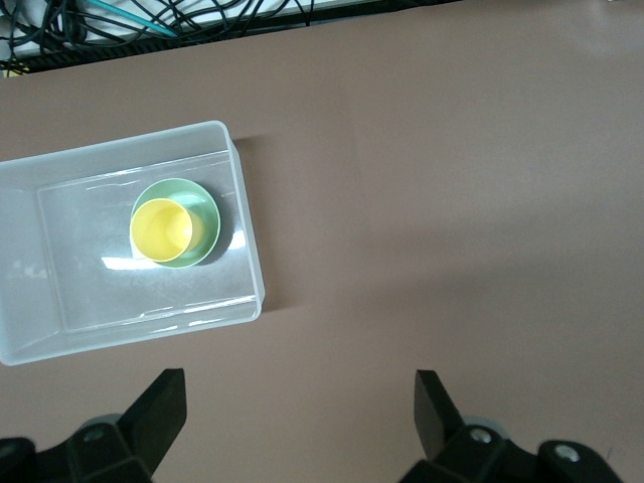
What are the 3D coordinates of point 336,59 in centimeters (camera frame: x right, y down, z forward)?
(1.6, -26.6, 55.6)

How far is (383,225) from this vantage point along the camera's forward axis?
0.56 meters

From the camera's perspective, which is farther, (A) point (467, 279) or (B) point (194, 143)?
(A) point (467, 279)

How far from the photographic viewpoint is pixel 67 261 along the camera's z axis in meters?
0.56

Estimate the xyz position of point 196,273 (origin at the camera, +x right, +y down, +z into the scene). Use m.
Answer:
(-0.185, 0.039, 0.561)

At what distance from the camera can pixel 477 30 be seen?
0.55 m

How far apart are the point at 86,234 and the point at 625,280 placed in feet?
2.56

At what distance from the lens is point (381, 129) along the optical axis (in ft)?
1.82

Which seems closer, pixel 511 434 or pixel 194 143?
pixel 194 143

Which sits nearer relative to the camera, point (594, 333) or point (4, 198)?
point (4, 198)

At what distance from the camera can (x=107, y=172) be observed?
1.818 feet

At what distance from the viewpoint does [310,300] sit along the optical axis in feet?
1.83

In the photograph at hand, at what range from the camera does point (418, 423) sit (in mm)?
148

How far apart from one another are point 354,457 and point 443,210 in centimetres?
37.8

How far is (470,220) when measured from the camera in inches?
21.91

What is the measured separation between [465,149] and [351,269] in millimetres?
236

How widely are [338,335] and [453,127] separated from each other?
34.0cm
